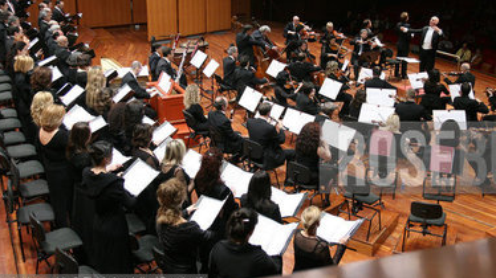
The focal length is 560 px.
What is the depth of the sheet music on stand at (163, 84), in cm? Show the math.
Edge pixels: (164, 71), (164, 94)
Physical span ≈ 38.1 cm
Span in pixels = 94 - 71 = 23 px
Distance from the camera = focal length · physical span / span in pixels = 560 · 38.1 / 23 = 927.7 cm
